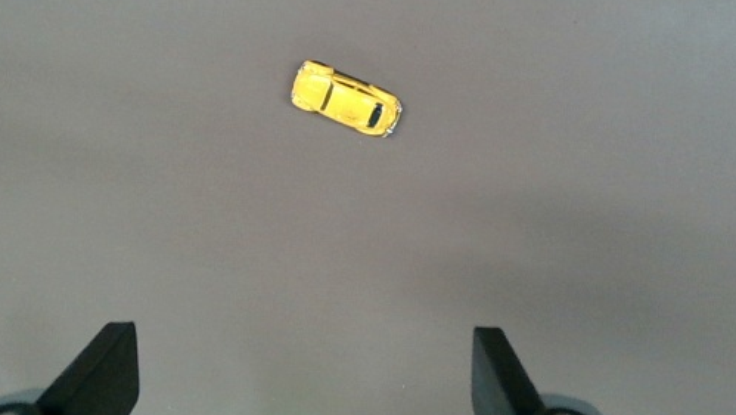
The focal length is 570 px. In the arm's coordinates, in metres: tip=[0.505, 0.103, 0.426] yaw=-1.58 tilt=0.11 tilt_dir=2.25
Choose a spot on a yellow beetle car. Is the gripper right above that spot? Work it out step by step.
Yellow beetle car: at (359, 105)
Where the gripper would land: (366, 117)
Offset right in the image ≈ -0.006 m
Offset up in the image ≈ 0.012 m
Image right, in the arm's axes = (cos(yaw), sin(yaw)) = (cos(-1.58), sin(-1.58)) = (-0.009, -1.000)
Image up, in the arm's axes = (-sin(yaw), cos(yaw)) = (1.000, -0.009)
Move = offset right · image right + offset up · image up = -0.006 · (-0.009, -1.000) + 0.012 · (1.000, -0.009) = (0.012, 0.006) m
Target = tip + move = (0.505, 0.103) + (0.012, 0.006) = (0.517, 0.109) m
Distance to move = √(0.012² + 0.006²) = 0.013 m
Lined up (within 0.02 m)? 0.013 < 0.02, so yes
